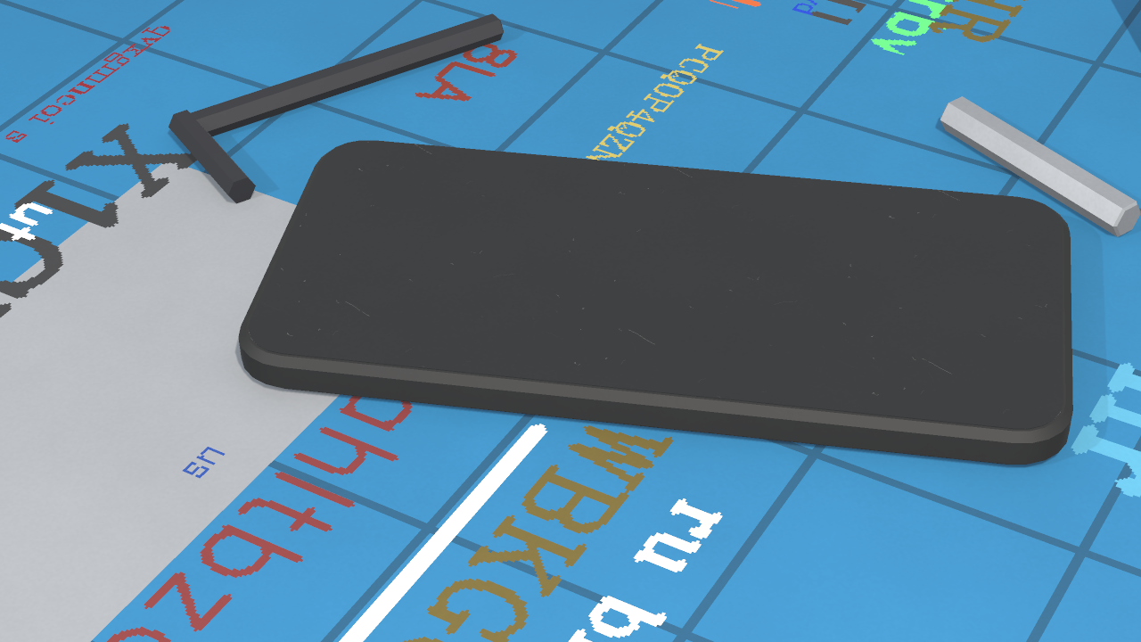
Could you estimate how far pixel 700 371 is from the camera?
0.388m

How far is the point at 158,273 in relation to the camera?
42.7 cm

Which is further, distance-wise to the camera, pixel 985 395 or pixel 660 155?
pixel 660 155

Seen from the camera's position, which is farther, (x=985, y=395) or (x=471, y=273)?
(x=471, y=273)

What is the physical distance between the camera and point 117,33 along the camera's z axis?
1.636ft

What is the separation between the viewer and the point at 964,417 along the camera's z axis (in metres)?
0.378

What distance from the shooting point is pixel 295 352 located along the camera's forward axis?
1.293 feet

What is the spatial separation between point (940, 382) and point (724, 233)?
59 millimetres

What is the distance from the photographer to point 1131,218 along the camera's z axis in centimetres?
43.1

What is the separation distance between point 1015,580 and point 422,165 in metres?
0.153

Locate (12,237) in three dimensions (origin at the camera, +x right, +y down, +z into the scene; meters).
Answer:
(-0.114, -0.017, 0.437)

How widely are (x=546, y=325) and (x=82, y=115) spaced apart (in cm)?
13.4

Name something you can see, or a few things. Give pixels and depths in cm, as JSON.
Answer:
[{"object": "phone", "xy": [675, 300], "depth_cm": 40.5}, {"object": "hex key", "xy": [314, 91], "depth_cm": 47.2}]

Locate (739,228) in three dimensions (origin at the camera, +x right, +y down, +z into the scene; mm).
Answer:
(33, -18, 422)

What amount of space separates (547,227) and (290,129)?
0.246ft

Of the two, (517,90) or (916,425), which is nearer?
(916,425)

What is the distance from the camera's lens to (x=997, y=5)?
50.4cm

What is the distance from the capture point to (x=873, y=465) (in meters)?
0.380
